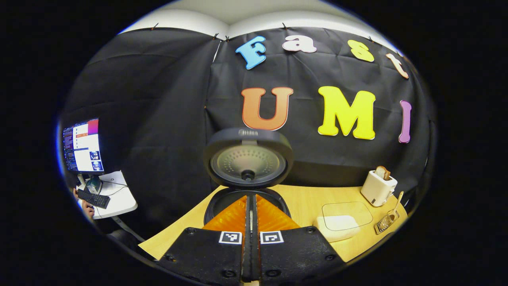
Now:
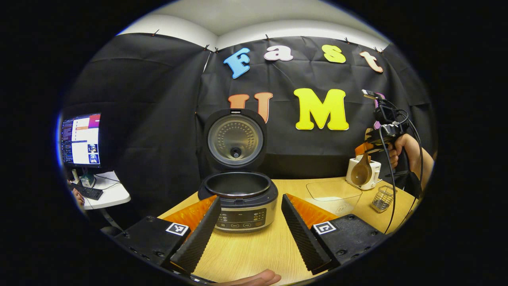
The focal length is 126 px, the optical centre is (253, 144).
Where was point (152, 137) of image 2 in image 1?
[157, 136]
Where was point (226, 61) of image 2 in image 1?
[238, 50]
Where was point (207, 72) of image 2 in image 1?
[218, 62]
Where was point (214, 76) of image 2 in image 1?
[225, 66]
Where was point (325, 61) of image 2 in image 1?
[352, 57]
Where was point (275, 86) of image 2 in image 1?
[296, 81]
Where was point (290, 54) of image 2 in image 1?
[313, 45]
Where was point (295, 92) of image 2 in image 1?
[320, 90]
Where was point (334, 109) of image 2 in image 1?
[362, 115]
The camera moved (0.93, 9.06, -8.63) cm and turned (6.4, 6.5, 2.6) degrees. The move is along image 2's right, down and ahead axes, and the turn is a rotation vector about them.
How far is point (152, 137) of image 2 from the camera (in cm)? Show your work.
Match in image 1: (157, 136)
Lens distortion: too large to triangulate
Depth ≈ 62.7 cm
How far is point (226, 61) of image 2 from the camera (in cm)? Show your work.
Match in image 1: (238, 50)
Lens distortion: too large to triangulate
Depth ≈ 82.8 cm
